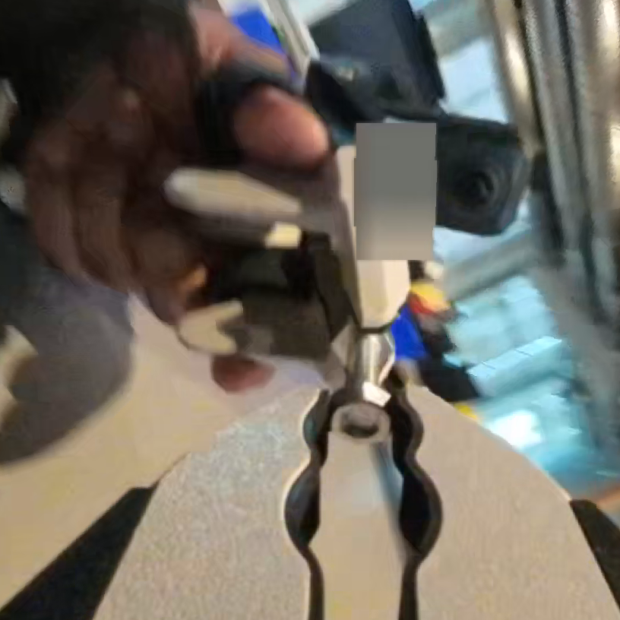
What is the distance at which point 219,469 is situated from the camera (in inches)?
3.75

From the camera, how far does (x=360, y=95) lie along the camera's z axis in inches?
7.48

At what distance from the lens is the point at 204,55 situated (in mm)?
206

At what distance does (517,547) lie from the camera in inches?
2.99

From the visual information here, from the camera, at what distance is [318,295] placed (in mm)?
200

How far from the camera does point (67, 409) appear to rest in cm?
22.1

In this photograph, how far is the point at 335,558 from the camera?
0.40 meters

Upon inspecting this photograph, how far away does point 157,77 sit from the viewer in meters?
0.21
